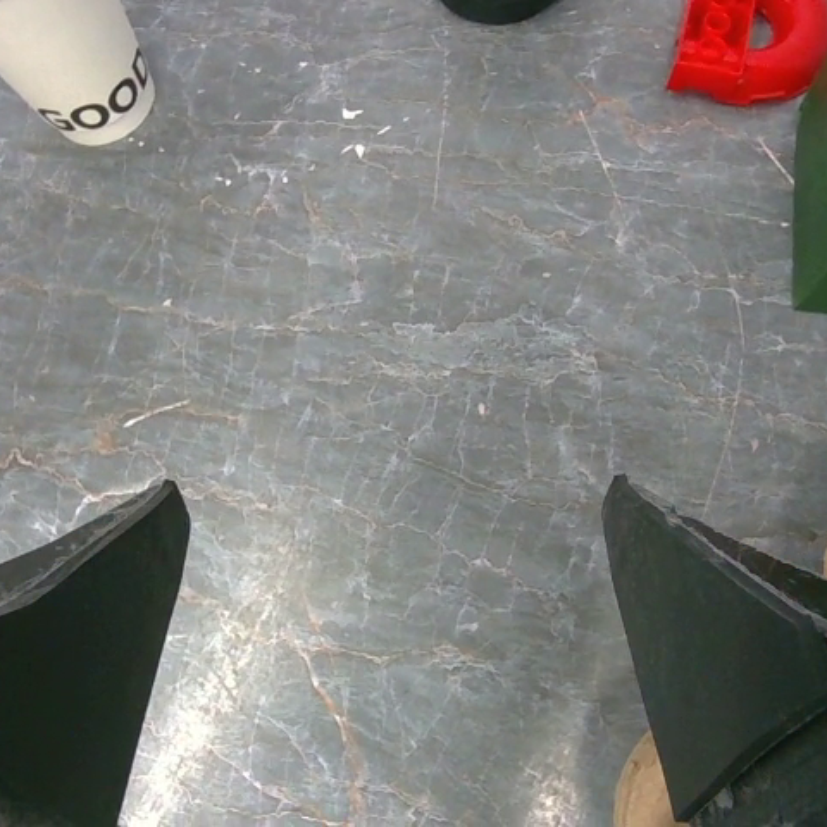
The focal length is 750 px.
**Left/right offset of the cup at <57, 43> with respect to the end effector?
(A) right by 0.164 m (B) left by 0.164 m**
B

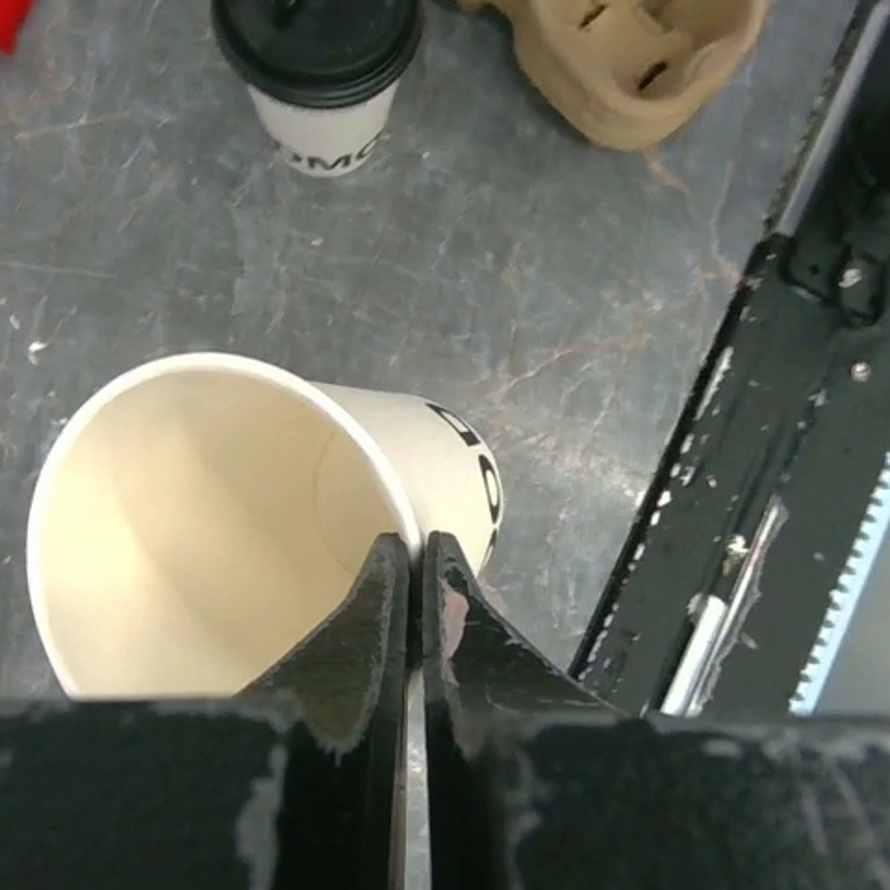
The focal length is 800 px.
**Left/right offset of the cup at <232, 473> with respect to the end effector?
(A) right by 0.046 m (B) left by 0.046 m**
B

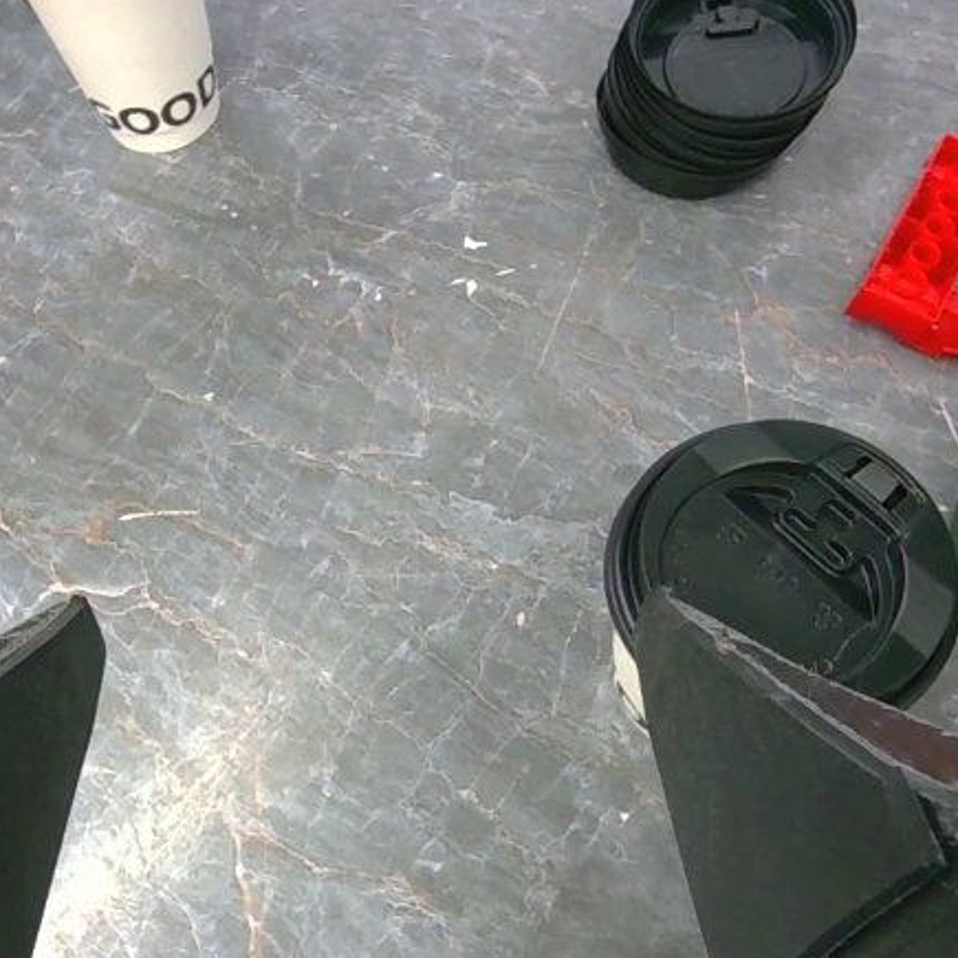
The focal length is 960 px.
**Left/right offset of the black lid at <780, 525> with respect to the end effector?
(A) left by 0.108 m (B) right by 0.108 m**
B

